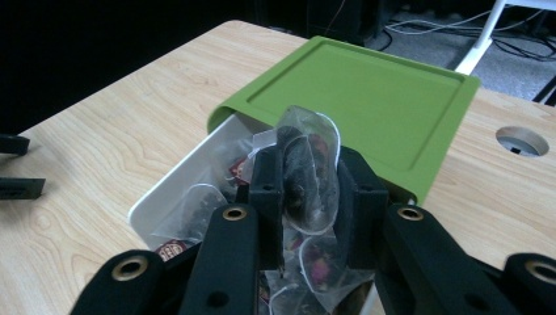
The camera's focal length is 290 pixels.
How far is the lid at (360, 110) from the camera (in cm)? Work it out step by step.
Actual size ≈ 13.7 cm
Edge pixels: (258, 76), (450, 140)
Size in the image = √((450 - 258)² + (140 - 76)²) = 202 px
Depth = focal length · actual size / size in the image = 290 · 13.7 / 202 = 19.7 cm
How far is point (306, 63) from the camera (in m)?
0.235
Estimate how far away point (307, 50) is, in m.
0.244
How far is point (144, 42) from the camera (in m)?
1.030
